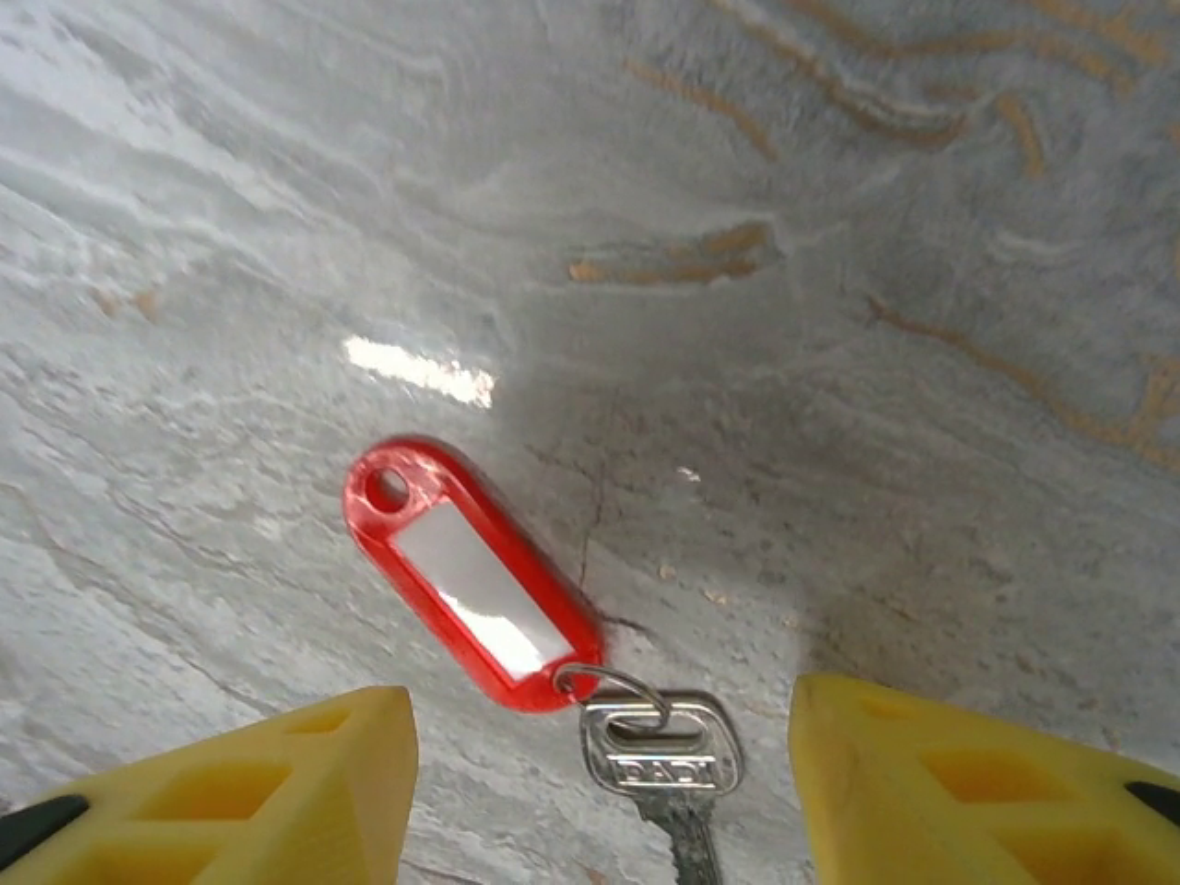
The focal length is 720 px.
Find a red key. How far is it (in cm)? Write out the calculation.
Pixel: (424, 517)
Endpoints: (369, 452), (579, 699)
Size in pixels = sqrt((579 - 369)^2 + (699 - 452)^2) = 324 px
Real size ≈ 4.9 cm
Depth = focal length * real size / size in pixels = 720 * 4.9 / 324 = 10.9 cm
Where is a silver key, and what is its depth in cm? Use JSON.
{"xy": [683, 766], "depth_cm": 11.3}
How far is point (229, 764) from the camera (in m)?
0.072
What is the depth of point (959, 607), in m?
0.089
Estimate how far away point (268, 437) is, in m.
0.108
